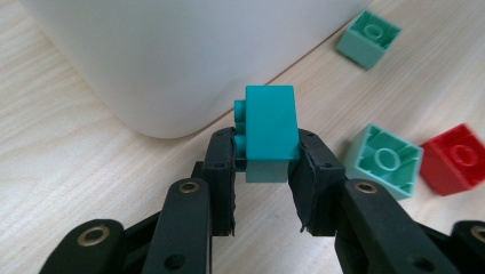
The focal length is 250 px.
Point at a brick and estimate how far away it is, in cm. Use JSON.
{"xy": [269, 129], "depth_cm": 8.2}
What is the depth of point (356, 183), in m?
0.067
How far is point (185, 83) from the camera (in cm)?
10.1
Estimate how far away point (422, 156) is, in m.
0.148
